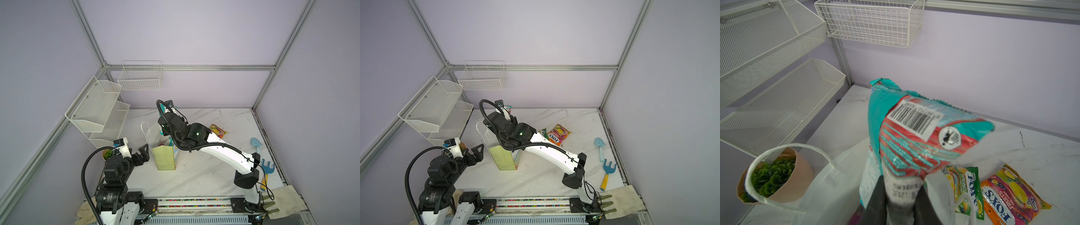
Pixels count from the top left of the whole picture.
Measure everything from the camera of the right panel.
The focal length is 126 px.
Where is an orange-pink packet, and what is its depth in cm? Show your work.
Location: (1008, 199)
Opposite edges: (988, 216), (1029, 185)
Apparent size = √((1029 − 988)² + (216 − 185)²) = 51 px
Physical size ≈ 15.6 cm
Depth = focal length × physical size / apparent size = 126 × 15.6 / 51 = 38.5 cm
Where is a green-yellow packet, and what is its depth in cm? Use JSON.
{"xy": [967, 188], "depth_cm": 38.4}
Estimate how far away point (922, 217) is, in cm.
5.9
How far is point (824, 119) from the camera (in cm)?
58.7
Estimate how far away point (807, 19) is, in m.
0.359
